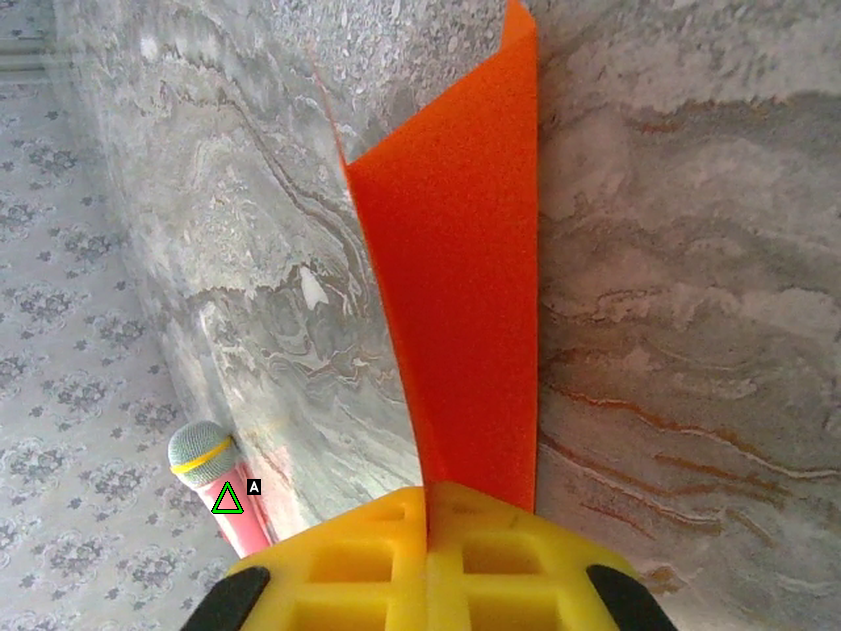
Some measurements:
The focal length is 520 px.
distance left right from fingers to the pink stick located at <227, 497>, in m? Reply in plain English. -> Close to 0.168 m to the left.
